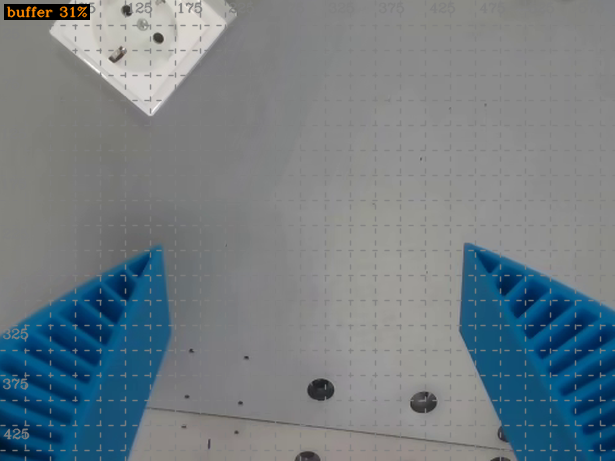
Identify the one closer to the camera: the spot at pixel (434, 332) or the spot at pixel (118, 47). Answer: The spot at pixel (118, 47).
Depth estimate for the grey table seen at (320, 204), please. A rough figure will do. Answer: 45 cm.
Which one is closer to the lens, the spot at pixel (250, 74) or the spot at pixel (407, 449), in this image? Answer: The spot at pixel (250, 74).
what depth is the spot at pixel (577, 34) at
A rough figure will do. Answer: 41 cm.
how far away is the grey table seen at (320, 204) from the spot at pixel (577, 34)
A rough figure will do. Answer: 17 cm.
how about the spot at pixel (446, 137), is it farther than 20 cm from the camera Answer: Yes.
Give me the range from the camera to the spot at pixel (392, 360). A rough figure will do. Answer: 49 cm.
